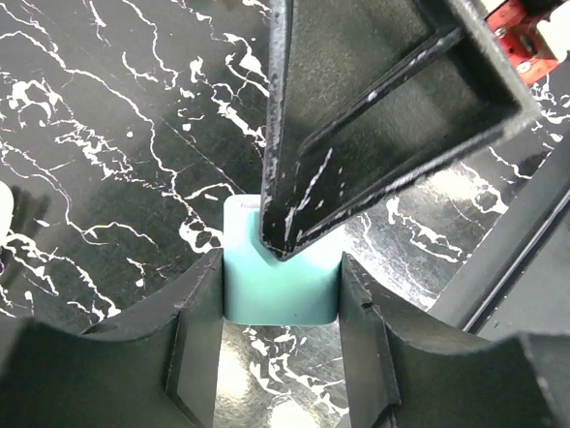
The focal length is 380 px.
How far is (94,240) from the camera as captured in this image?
312mm

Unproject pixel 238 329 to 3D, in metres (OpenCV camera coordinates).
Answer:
(-0.038, 0.094, 0.307)

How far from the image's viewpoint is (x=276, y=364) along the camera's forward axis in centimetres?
30.5

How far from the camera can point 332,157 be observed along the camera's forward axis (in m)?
0.102

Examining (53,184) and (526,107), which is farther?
(53,184)

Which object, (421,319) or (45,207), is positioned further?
(45,207)

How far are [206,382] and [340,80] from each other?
0.090 meters

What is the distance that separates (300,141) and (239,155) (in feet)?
0.749

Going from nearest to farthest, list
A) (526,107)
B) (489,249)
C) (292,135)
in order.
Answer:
(526,107), (292,135), (489,249)

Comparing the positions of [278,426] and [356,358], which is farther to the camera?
[278,426]

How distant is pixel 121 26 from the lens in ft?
1.099

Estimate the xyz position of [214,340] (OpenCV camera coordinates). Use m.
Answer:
(-0.022, 0.040, 0.119)

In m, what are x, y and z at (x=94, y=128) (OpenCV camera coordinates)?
(-0.164, -0.073, 0.324)

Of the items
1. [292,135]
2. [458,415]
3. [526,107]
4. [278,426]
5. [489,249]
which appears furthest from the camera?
[489,249]

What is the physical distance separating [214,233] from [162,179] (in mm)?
64

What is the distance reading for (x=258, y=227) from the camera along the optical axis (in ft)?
0.397

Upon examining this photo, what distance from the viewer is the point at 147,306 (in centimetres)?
9.0

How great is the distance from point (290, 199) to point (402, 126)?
0.120 feet

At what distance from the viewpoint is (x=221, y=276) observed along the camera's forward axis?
12.9cm

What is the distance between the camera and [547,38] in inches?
2.86

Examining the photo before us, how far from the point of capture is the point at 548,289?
0.316 meters

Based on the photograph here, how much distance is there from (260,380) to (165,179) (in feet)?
0.600

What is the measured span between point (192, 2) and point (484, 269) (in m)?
0.350
